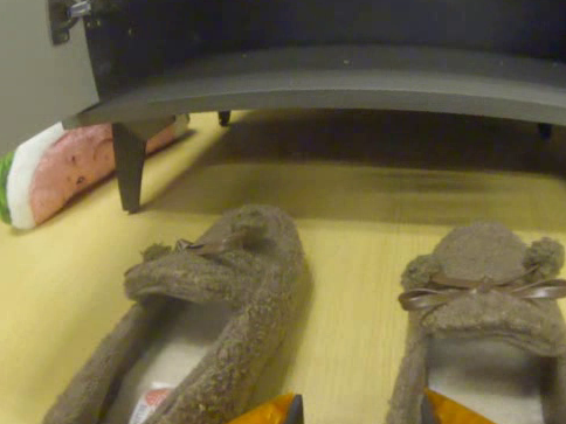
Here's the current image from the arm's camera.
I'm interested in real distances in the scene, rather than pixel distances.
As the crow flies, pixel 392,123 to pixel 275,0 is 248 mm.
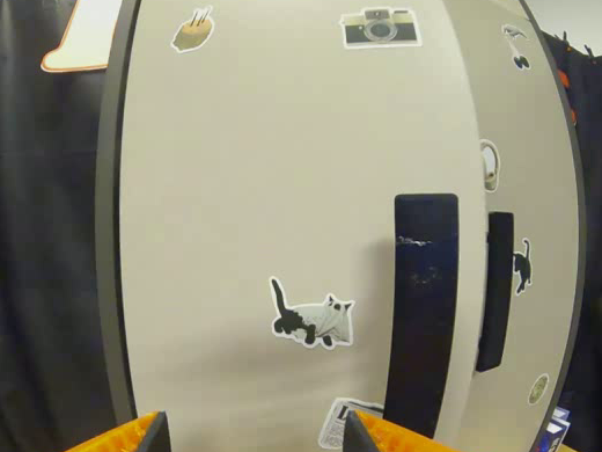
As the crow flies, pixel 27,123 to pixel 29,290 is 373 mm.
